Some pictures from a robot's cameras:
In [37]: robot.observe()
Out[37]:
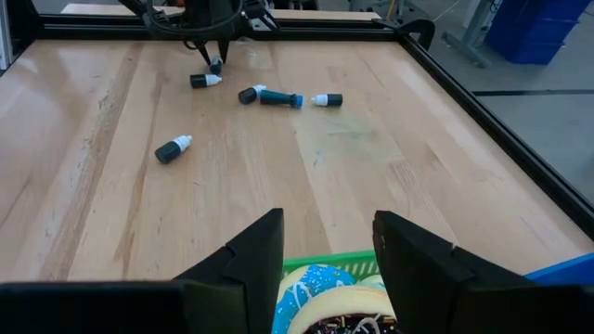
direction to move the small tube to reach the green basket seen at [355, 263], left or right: right
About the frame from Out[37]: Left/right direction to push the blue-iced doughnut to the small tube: left.
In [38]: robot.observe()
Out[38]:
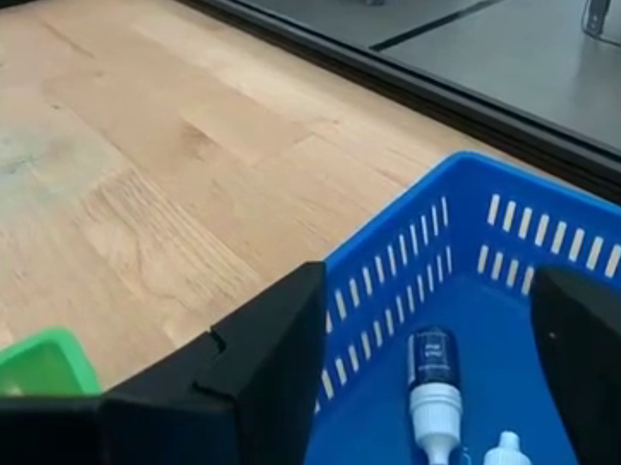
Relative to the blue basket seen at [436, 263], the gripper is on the left.
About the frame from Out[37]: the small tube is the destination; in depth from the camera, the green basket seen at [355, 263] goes farther
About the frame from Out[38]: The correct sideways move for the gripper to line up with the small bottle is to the right.
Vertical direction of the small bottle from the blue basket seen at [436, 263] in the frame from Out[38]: down
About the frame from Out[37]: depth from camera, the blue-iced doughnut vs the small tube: closer
